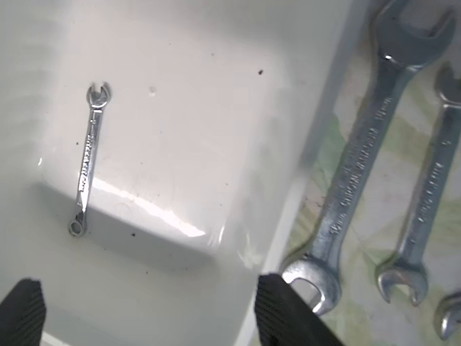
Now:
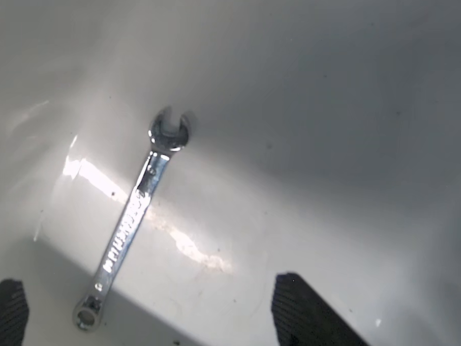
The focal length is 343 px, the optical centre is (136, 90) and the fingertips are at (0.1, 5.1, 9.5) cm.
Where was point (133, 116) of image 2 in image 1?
[77, 92]
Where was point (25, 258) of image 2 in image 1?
[35, 197]
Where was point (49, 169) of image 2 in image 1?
[38, 135]
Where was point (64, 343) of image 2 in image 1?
[67, 249]
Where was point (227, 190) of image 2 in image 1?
[137, 123]
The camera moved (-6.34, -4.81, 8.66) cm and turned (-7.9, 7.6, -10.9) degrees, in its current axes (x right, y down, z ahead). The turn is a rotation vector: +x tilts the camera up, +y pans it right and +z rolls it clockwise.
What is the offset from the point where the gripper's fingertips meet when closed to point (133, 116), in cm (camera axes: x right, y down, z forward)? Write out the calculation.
Match in image 1: (77, 92)
Lens distortion: small
Without the rotation = (77, 92) rotated by (7.9, -7.6, 10.9) degrees = (33, 28)
Parallax in x = 33 − 133 = -100 px
Pixels from centre = 33 − 136 = -103 px
Depth = (focal length × move right − pixels from centre × move ahead) / parallax = (343 × (-6.34) − (-103) × 8.66) / (-100) = (-2174.62 − (-891.98)) / (-100) = -1282.64 / (-100) = 12.8 cm
Right of the camera = (x − centre x) × depth / focal length = (133 − 136) × 12.8 / 343 = -0.1 cm
Down from the camera = (y − centre y) × depth / focal length = (116 − 90) × 12.8 / 343 = 1.0 cm
From the fingertips = (right, down, depth) − fingertips = (-0.1, 1.0, 12.8) − (0.1, 5.1, 9.5) = (-0.2, -4.1, 3.3) cm
Is that point where the fingertips would close? no
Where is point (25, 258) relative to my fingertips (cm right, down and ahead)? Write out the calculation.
Match in image 1: (35, 197)
Lens distortion: small
Without the rotation = (35, 197) rotated by (7.9, -7.6, 10.9) degrees = (-27, 126)
Parallax in y = 126 − 258 = -132 px
Pixels from centre = 126 − 90 = 36 px
Depth = (focal length × move down − pixels from centre × move ahead) / parallax = (343 × (-4.81) − 36 × 8.66) / (-132) = (-1649.83 − 311.76) / (-132) = -1961.59 / (-132) = 14.9 cm
Right of the camera ≈ -4.8 cm
Down from the camera ≈ 6.8 cm
From the fingertips = (right, down, depth) − fingertips = (-4.8, 6.8, 14.9) − (0.1, 5.1, 9.5) = (-4.9, 1.7, 5.4) cm
Is that point where the fingertips would close? no
